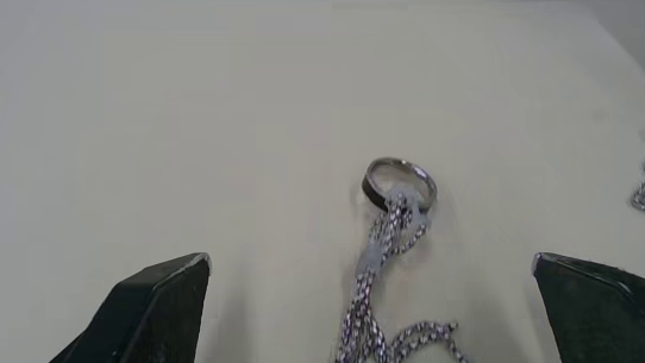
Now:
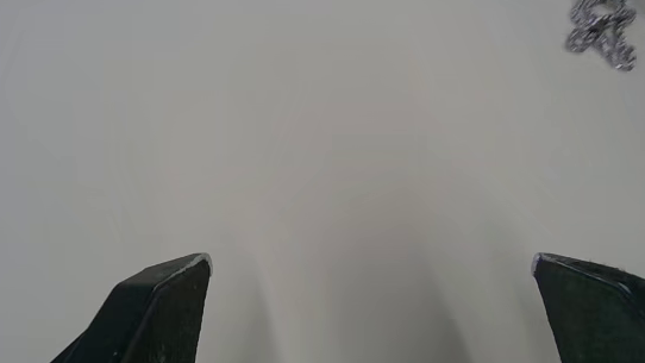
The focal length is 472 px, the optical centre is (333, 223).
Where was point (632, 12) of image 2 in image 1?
out of view
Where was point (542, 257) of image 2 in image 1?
on the gripper
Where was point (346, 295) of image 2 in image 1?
out of view
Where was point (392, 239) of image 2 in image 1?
out of view
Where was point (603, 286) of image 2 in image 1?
on the gripper
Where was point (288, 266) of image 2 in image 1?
out of view
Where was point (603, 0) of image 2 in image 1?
out of view
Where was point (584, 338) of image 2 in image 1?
on the gripper
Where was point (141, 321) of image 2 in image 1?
on the gripper
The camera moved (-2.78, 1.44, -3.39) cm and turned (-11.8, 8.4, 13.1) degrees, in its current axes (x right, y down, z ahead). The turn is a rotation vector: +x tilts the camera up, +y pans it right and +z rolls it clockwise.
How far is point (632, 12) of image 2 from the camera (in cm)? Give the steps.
In image 1: out of view, so can't triangulate
Estimated depth ≈ 18.7 cm
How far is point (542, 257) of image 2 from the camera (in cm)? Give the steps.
In image 1: it moves with the camera, so can't triangulate
Estimated depth ≈ 9.5 cm
